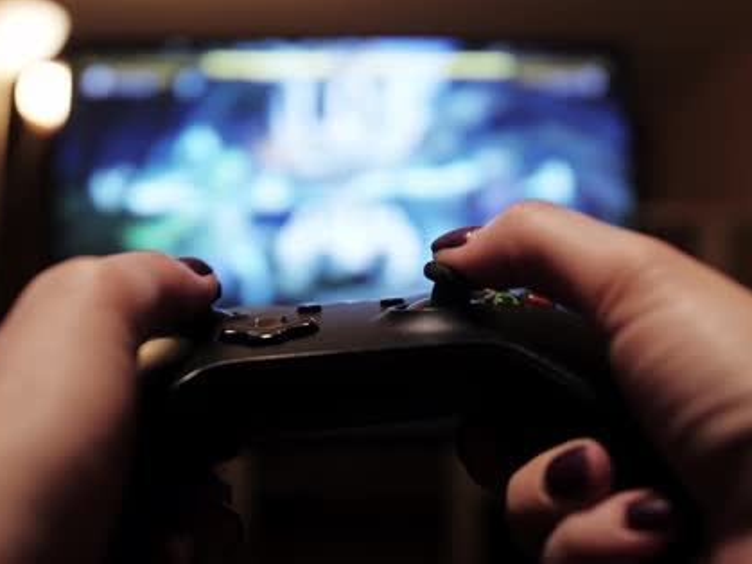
<question>Say how far point (85, 293) is from the black game controller at (395, 374). [millimetres] Leave out the unit.</question>
<answer>78</answer>
<question>Depth estimate for the black game controller at (395, 374), please. [millimetres] Leave out the unit.</question>
<answer>259</answer>
<question>Find the distance between point (384, 340) and the camera. [millimetres] Leave out the unit.</question>
<answer>260</answer>
<question>how far away is point (85, 293) from the camera in this shot
[millimetres] Leave out the unit.</question>
<answer>253</answer>
<question>What's the depth of point (444, 266) in this frame (millimetres)? Leave out the unit.</question>
<answer>279</answer>
